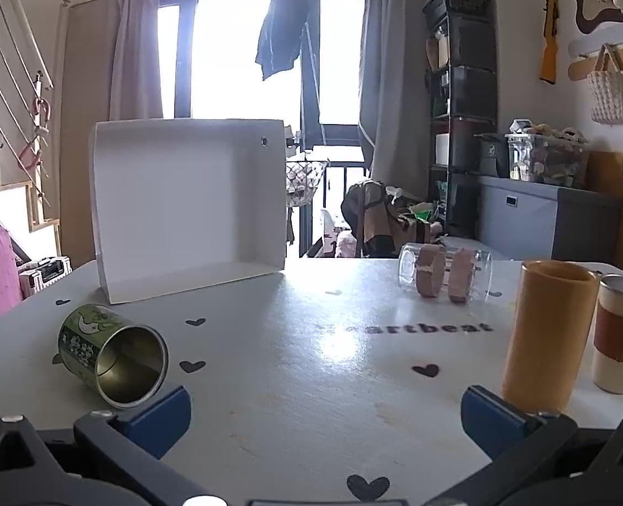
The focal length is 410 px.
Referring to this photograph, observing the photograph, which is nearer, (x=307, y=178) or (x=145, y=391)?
(x=145, y=391)

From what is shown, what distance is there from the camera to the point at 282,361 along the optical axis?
1.319ft

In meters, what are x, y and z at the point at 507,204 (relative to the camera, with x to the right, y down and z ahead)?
(0.906, -0.242, 1.750)

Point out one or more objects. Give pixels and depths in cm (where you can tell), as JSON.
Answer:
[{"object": "green printed metal cup", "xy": [115, 353]}, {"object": "white open box", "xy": [189, 208], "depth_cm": 71.0}, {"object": "white table", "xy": [305, 387], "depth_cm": 35.5}]

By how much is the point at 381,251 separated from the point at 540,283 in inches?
58.90

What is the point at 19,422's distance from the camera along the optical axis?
0.074m

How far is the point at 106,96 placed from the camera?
2453mm

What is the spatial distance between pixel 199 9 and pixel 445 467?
315.7 centimetres

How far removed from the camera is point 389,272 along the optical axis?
0.717 metres

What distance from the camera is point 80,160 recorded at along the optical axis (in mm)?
2541

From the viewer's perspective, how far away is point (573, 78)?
1649mm

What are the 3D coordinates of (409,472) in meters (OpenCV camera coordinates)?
(0.065, 0.146, 0.241)

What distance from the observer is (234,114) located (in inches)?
107.30

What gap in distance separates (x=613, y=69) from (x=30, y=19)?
10.912 ft

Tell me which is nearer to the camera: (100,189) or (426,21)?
(100,189)

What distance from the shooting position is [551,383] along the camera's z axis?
285mm

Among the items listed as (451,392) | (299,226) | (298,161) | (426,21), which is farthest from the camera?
(299,226)

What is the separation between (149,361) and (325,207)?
98.22 inches
